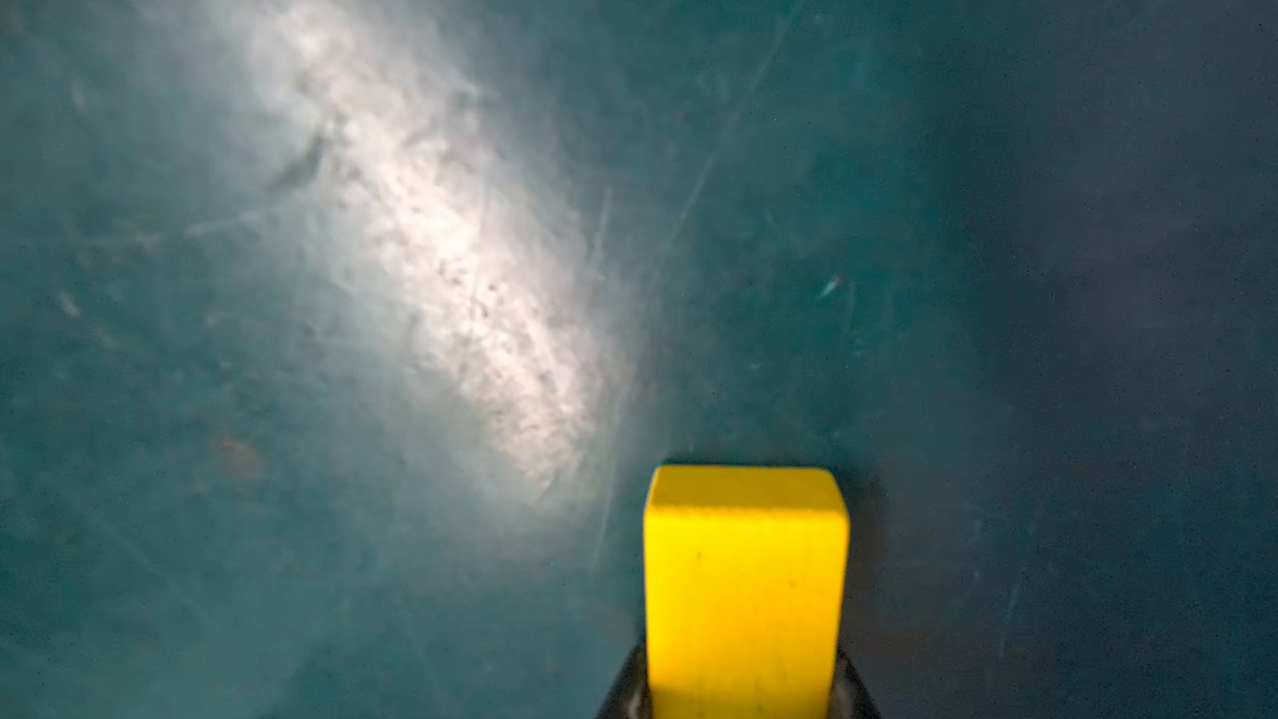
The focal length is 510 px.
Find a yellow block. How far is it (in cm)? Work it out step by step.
Position in the image: (744, 529)
Endpoints: (647, 644), (836, 648)
Span in pixels = √((836 - 647)² + (648 - 644)²) = 189 px
Physical span ≈ 2.8 cm
Depth = focal length × physical span / span in pixels = 510 × 2.8 / 189 = 7.6 cm
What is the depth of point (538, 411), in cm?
8.1
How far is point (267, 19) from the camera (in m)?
0.065
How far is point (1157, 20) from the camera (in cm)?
6.5
